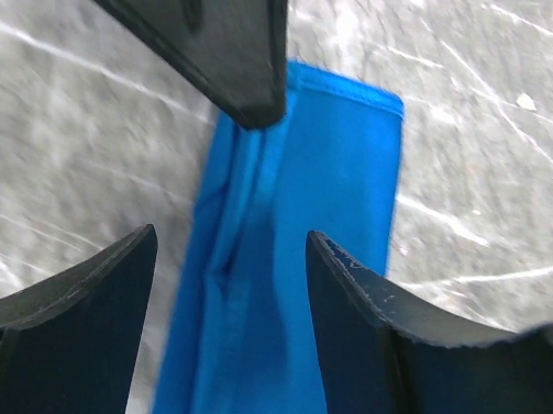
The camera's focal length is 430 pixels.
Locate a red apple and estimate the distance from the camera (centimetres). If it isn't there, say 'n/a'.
n/a
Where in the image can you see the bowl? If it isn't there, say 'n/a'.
n/a
the depth at the cloth located at (292, 287)? In centimetres, please. Tell me briefly. If it isn't there, say 'n/a'.
18.5 cm or so.
